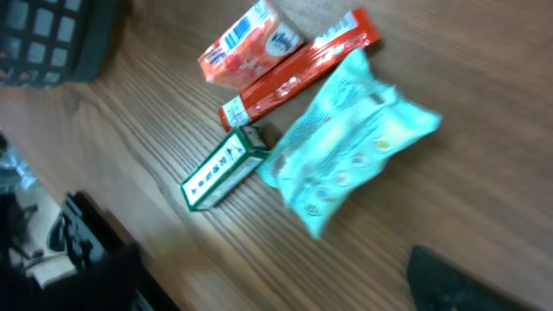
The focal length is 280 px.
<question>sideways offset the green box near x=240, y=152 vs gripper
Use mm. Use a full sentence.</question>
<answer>The arm's lateral step to align the jaws with the green box near x=240, y=152 is 29 millimeters to the left.</answer>
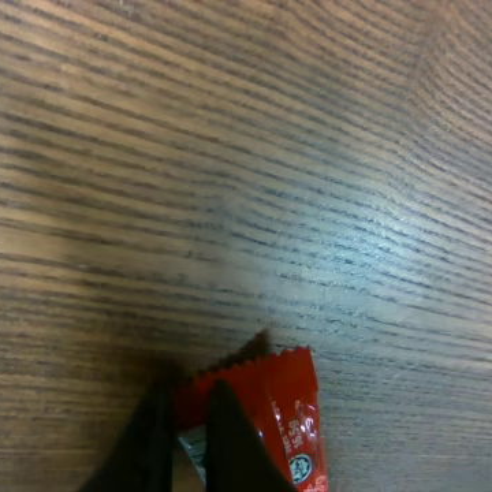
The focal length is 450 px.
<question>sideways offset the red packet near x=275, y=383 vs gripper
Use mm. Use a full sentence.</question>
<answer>The arm's lateral step to align the jaws with the red packet near x=275, y=383 is 20 millimeters to the right.</answer>
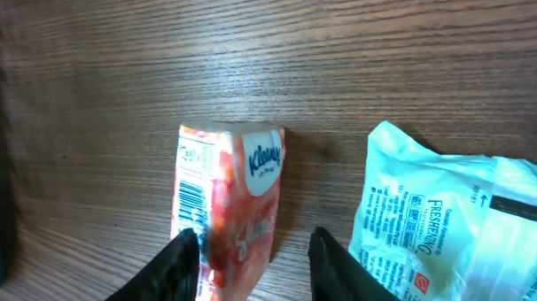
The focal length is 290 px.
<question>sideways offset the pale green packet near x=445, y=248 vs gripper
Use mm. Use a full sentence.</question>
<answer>The arm's lateral step to align the jaws with the pale green packet near x=445, y=248 is 61 millimeters to the right.</answer>
